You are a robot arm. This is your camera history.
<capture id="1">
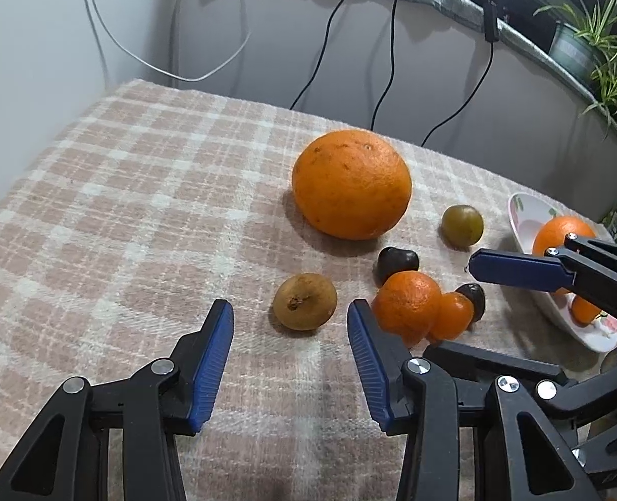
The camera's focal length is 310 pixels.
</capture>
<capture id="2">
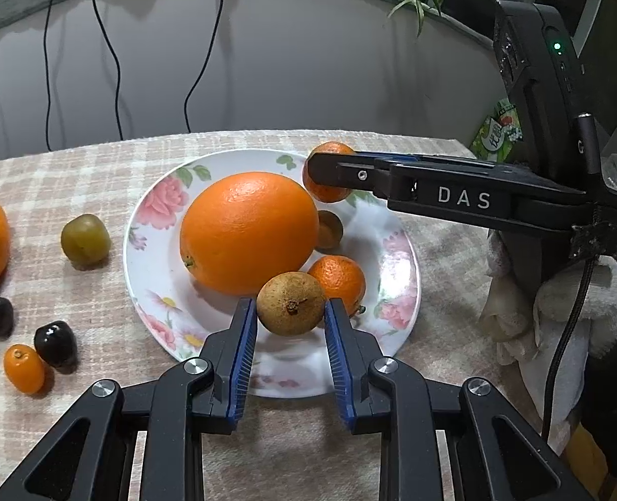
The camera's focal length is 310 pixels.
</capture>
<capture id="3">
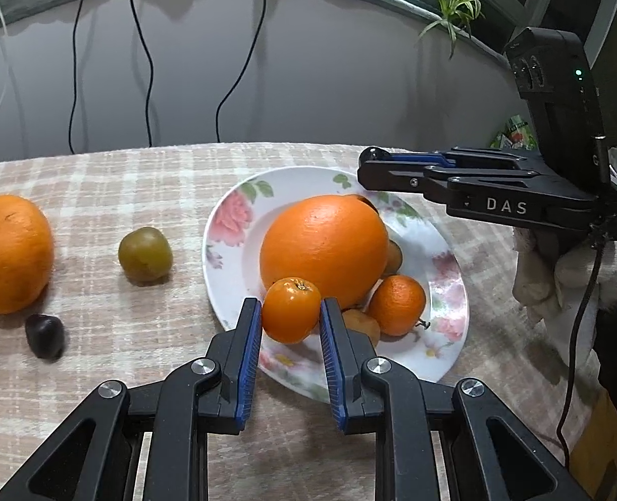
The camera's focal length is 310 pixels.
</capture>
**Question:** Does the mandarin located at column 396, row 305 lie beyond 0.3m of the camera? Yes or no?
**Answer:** No.

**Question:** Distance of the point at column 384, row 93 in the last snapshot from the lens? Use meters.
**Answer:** 0.507

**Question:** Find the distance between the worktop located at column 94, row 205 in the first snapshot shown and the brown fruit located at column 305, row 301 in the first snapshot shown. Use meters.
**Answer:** 0.136

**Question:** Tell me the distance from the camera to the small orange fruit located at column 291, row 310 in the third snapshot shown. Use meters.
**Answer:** 0.114

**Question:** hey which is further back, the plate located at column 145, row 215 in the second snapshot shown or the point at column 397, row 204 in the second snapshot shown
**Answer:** plate located at column 145, row 215 in the second snapshot shown

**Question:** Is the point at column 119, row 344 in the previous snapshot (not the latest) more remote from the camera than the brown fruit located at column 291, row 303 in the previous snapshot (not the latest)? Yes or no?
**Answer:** Yes.

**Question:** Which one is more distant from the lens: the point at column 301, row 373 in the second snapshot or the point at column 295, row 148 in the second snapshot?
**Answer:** point at column 295, row 148 in the second snapshot

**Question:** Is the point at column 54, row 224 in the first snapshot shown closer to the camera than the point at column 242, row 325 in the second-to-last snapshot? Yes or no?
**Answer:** No.

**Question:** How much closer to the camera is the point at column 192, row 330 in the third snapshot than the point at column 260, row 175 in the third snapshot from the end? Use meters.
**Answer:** 0.044

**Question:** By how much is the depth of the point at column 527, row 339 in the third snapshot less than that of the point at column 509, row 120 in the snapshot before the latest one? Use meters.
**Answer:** 0.414

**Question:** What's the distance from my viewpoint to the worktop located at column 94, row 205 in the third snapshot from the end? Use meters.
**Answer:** 0.152

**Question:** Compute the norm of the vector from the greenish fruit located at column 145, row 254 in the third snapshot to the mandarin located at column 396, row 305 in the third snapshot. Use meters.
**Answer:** 0.145

